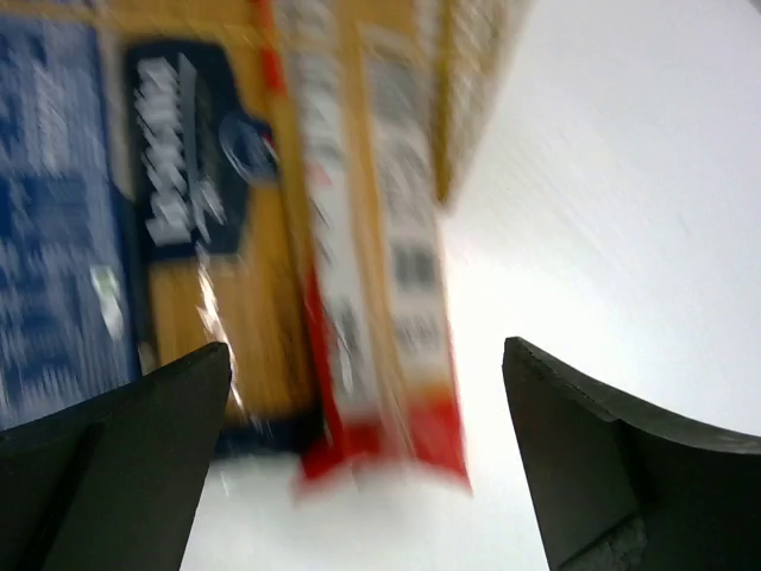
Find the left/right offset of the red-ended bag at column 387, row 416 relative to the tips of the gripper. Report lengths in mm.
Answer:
7 mm right
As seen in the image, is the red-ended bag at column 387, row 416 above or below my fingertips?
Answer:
below
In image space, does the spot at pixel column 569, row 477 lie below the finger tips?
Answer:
yes
